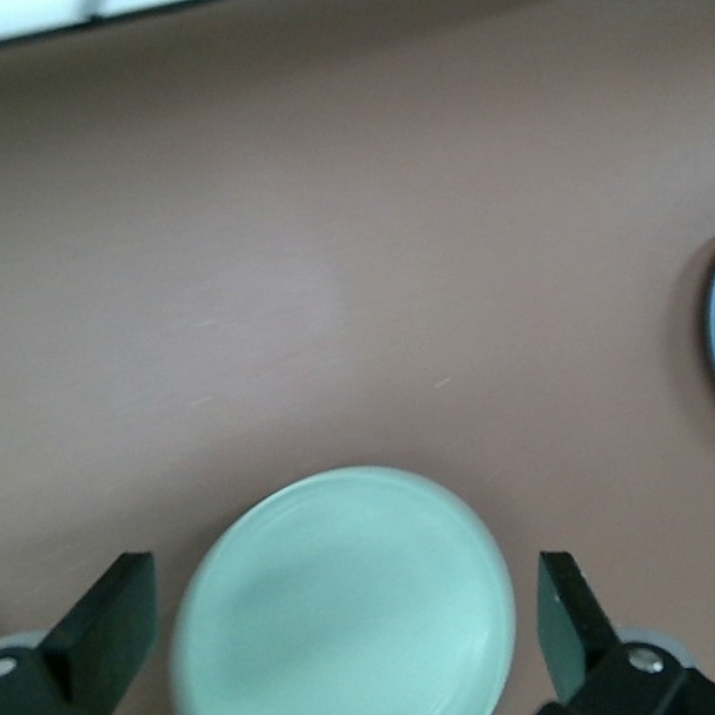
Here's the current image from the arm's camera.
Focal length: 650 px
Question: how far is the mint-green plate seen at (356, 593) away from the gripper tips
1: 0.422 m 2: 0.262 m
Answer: 2

